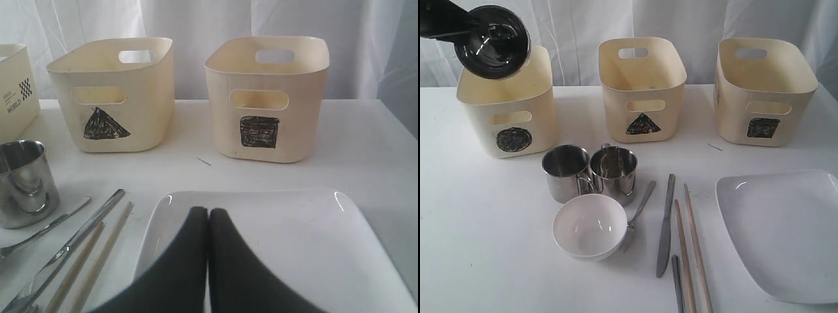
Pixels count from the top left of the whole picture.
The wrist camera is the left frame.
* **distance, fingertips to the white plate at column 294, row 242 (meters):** 0.28
